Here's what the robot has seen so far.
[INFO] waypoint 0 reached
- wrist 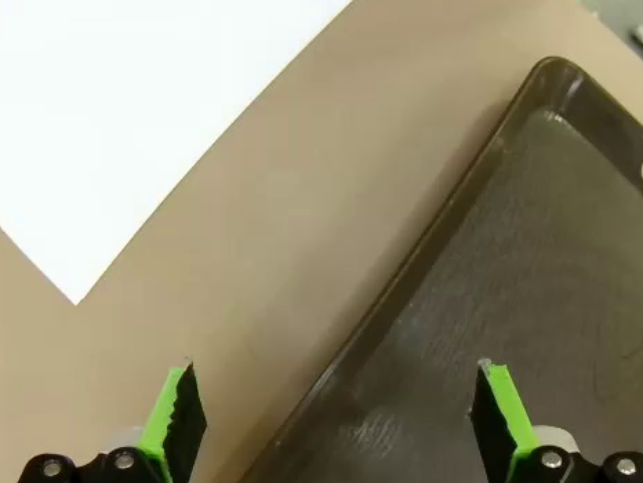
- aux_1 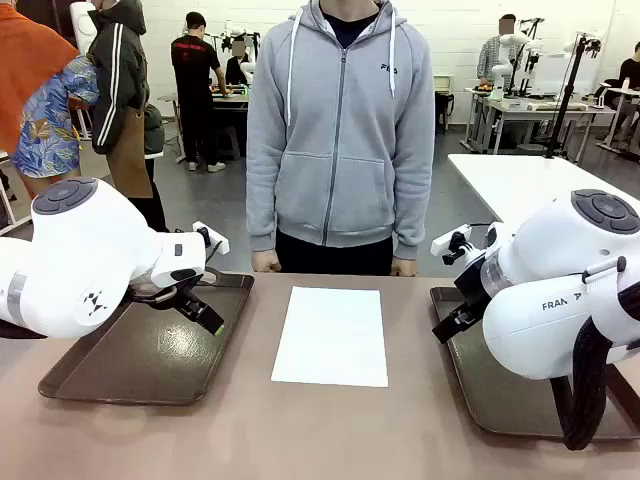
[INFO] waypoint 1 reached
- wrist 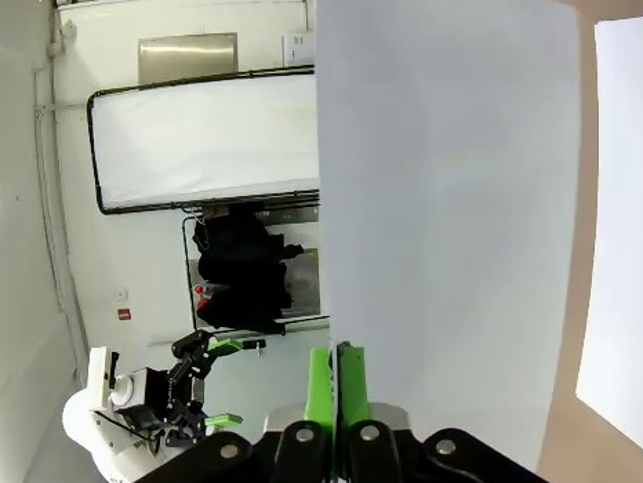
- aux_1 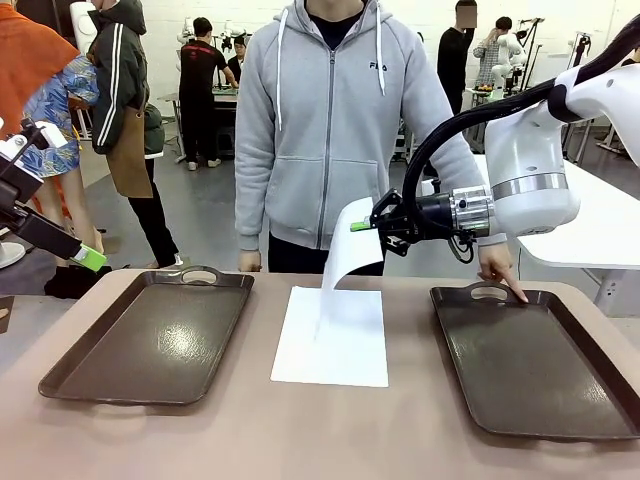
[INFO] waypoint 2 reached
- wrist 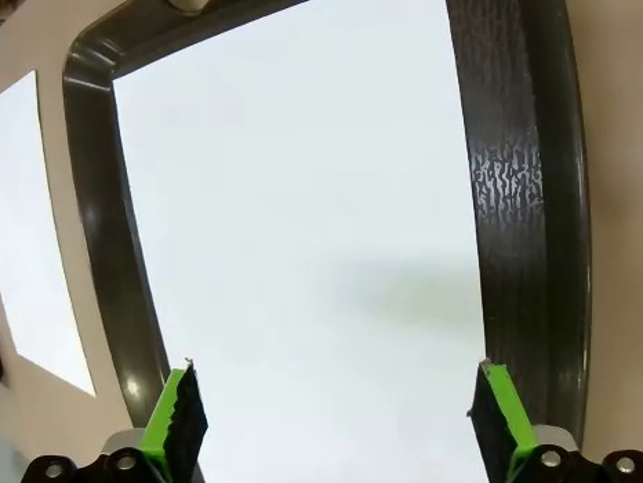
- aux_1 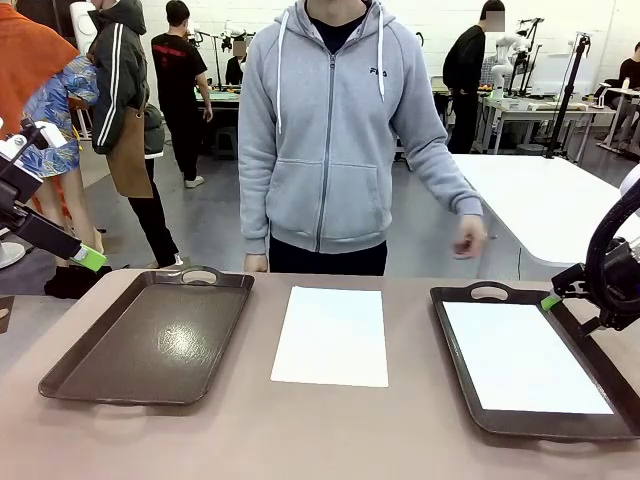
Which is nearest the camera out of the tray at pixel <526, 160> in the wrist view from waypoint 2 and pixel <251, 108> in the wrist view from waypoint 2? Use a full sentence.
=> Between the tray at pixel <526, 160> in the wrist view from waypoint 2 and pixel <251, 108> in the wrist view from waypoint 2, the one closer to the camera is the tray at pixel <526, 160> in the wrist view from waypoint 2.
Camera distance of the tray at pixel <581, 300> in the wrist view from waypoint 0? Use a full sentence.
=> The distance between the lens and the tray at pixel <581, 300> in the wrist view from waypoint 0 is 26.3 cm.
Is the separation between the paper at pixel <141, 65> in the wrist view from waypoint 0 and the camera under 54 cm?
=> Yes
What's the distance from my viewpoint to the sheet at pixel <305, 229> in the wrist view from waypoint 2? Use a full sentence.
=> The sheet at pixel <305, 229> in the wrist view from waypoint 2 appears at a camera distance of 22.5 cm.
